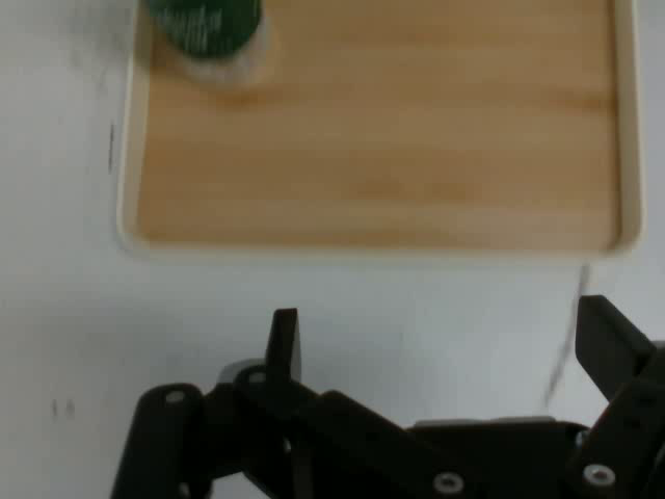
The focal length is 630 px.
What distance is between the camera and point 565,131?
401mm

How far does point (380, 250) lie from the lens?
393mm

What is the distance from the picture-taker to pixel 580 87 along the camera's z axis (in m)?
0.406

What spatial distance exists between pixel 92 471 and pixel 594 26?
1.377 ft

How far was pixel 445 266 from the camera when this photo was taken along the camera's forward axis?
389 millimetres

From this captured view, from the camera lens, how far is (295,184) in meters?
0.403

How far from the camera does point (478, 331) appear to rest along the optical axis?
1.247ft

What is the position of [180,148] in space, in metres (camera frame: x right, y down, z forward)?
(-0.100, -0.066, 0.411)

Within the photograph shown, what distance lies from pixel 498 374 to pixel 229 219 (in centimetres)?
19.1

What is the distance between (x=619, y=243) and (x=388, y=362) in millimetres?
159

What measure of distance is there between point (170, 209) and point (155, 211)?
10 mm

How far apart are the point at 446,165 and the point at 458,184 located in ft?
0.048

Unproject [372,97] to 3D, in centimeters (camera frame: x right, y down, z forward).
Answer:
(2.6, -9.9, 41.0)

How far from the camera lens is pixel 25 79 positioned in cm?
42.6

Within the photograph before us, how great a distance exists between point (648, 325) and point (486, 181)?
0.128 m

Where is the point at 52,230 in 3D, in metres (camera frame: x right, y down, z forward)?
(-0.180, -0.012, 0.406)

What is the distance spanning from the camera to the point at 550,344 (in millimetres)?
377

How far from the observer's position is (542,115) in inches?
15.87
